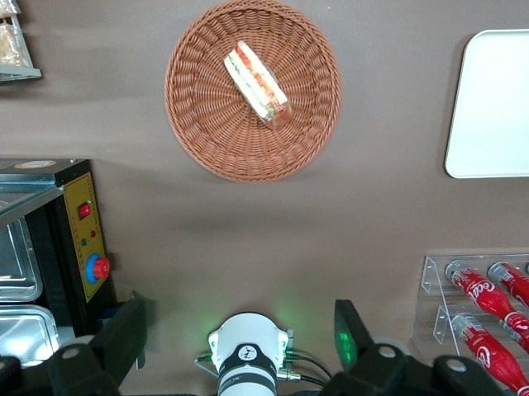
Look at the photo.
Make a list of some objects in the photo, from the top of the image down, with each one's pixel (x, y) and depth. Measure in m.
plastic food package: [255, 82], 0.480 m
round wicker basket: [207, 114], 0.581 m
white tray: [489, 138], 0.618 m
clear plastic container: [20, 275], 0.557 m
red soda bottle: [507, 276], 0.683 m
red soda bottle: [490, 299], 0.596 m
clear plastic container: [440, 301], 0.748 m
clear plastic container: [28, 333], 0.597 m
red soda bottle: [497, 360], 0.566 m

